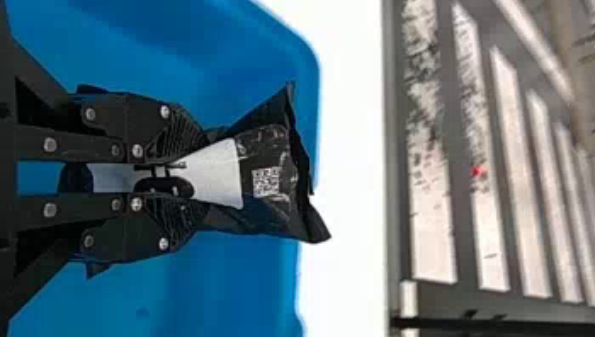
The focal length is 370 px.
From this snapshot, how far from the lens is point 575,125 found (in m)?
5.19

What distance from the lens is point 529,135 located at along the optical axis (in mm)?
3507

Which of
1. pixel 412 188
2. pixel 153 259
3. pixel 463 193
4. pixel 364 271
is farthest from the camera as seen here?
pixel 463 193

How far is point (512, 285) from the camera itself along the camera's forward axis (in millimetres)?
2438

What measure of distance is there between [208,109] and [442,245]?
6.337ft

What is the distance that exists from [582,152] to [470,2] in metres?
3.46

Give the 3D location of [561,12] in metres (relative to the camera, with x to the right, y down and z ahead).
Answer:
(4.038, -2.382, 5.347)

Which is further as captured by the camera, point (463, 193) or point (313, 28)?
point (463, 193)

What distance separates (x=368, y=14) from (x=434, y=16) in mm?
2449

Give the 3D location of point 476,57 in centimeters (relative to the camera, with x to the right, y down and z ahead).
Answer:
(150.6, -93.5, 299.7)

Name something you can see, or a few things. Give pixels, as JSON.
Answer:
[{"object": "black package", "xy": [269, 217]}]

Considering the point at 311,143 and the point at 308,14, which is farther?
the point at 308,14

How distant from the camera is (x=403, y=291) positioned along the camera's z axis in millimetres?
1645

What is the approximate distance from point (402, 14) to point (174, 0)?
2.32 m

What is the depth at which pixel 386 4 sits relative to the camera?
216.7 centimetres

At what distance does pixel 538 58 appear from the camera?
4501 mm

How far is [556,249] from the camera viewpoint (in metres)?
3.27

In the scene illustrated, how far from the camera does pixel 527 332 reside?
113.6 cm
